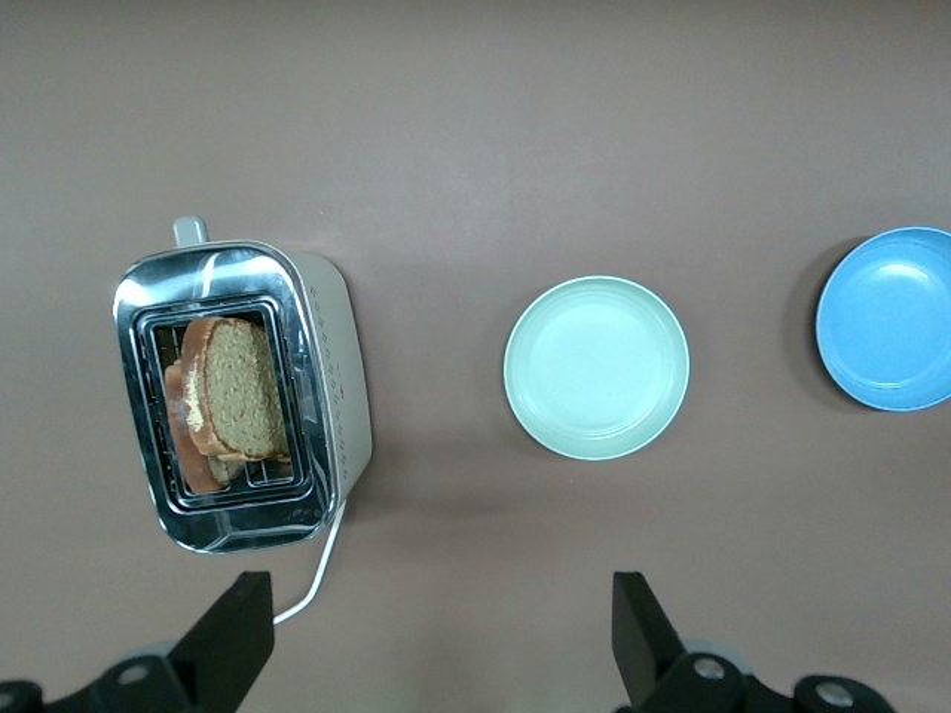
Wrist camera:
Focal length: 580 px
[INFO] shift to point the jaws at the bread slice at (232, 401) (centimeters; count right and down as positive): (-17.2, -1.1)
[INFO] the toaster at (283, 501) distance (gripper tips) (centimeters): 33.8
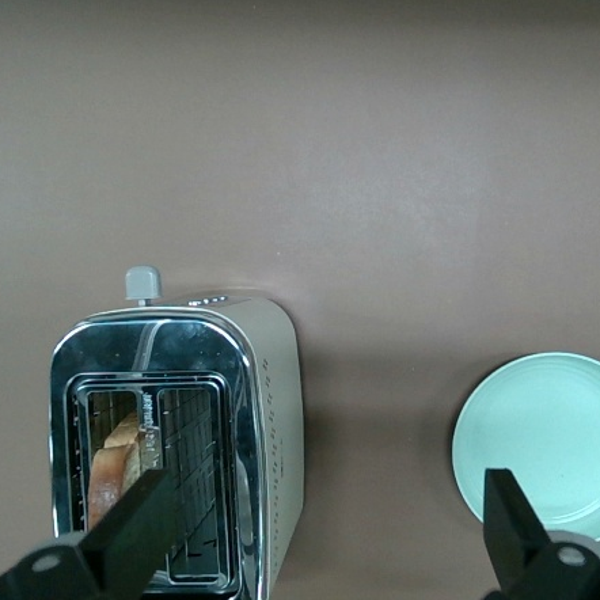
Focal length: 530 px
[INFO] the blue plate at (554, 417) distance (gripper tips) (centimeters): 42.6
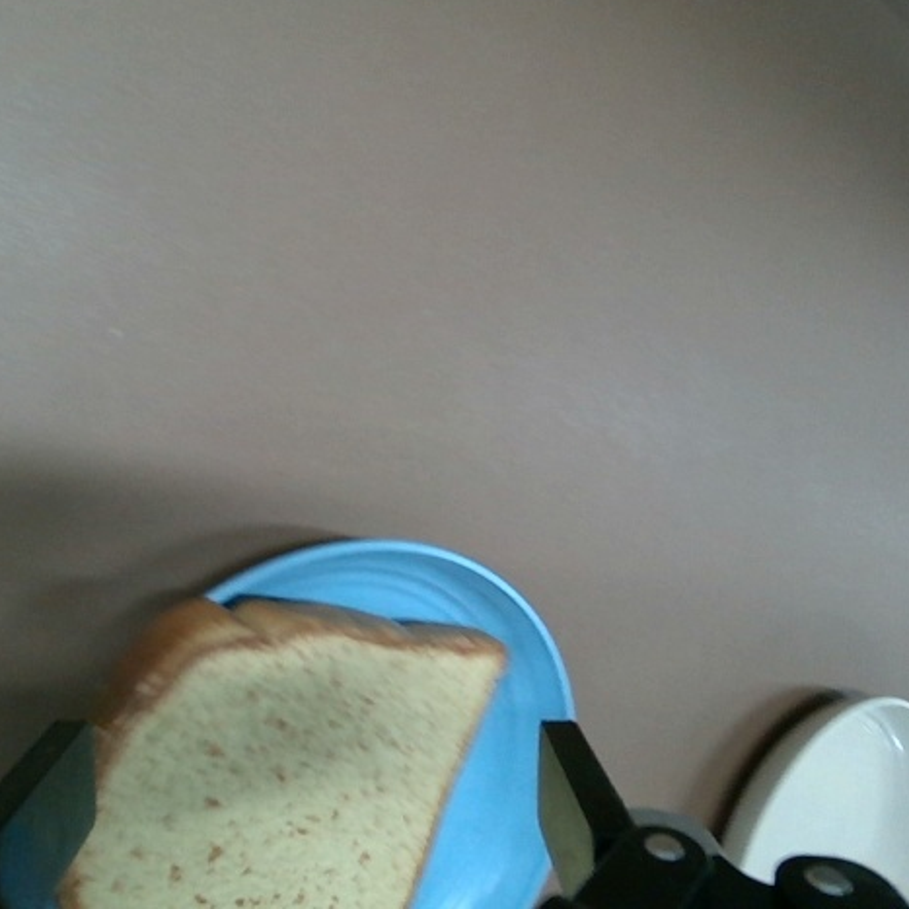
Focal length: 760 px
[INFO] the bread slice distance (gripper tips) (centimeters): 6.5
